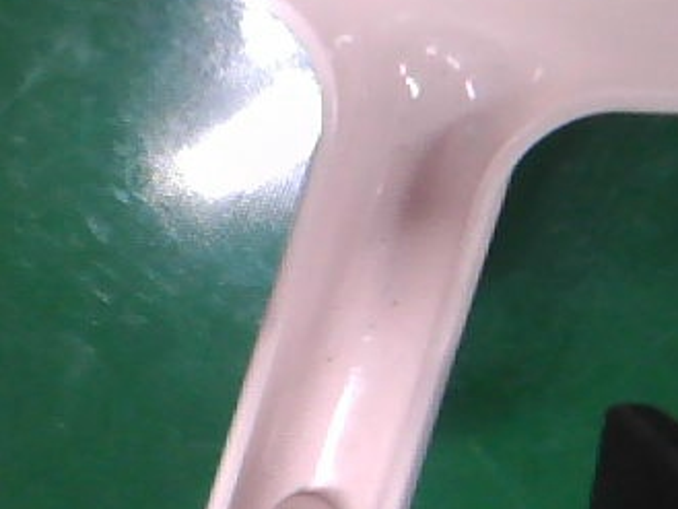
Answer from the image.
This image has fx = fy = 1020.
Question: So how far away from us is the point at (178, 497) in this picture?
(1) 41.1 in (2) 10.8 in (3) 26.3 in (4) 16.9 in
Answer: (2)

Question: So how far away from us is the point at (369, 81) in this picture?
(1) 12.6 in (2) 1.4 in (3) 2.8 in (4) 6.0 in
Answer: (4)

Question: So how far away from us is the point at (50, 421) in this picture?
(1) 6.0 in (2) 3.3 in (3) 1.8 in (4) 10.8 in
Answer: (4)

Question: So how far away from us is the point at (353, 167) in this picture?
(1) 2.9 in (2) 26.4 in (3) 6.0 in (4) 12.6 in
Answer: (3)

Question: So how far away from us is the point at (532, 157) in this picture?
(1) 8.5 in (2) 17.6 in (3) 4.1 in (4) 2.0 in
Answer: (1)

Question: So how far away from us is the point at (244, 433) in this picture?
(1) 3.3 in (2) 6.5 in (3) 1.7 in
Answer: (2)

